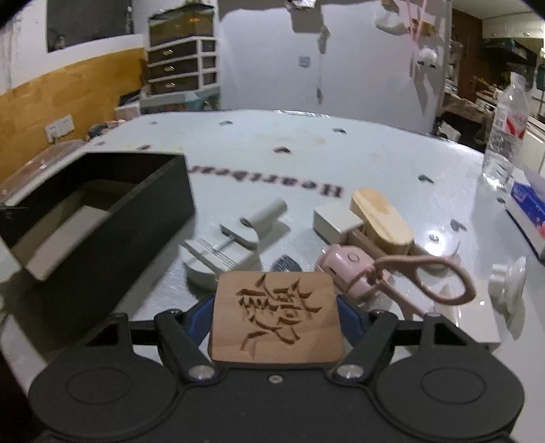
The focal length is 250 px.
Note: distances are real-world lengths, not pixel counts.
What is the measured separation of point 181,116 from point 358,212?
615 mm

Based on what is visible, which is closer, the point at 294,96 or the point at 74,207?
the point at 74,207

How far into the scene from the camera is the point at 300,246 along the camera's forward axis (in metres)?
0.225

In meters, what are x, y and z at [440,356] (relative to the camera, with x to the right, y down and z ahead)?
(0.045, 0.033, 0.053)

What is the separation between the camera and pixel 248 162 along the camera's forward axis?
1.184ft

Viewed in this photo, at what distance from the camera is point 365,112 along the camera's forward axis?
1.056 m

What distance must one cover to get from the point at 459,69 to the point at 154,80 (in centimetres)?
327.0

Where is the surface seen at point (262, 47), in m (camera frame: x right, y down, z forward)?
(-0.075, -0.937, 1.002)

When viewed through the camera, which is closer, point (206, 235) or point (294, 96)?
point (206, 235)

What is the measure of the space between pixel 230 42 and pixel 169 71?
1.141 feet

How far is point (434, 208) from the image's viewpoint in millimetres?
274

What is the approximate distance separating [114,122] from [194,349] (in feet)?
4.639

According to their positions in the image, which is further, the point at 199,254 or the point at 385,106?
the point at 385,106

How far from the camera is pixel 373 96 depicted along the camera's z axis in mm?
996

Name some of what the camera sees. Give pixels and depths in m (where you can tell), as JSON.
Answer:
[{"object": "loop strap", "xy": [464, 277]}, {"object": "blue tissue pack", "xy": [528, 208]}, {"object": "white block", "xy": [336, 220], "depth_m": 0.220}, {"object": "grey-white gadget", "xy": [235, 239], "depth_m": 0.208}, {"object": "small white cap", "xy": [509, 281]}, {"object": "water bottle", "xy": [506, 133]}]

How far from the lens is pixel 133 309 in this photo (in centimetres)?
17.0

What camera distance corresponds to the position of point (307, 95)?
1.105m

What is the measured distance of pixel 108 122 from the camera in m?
1.027
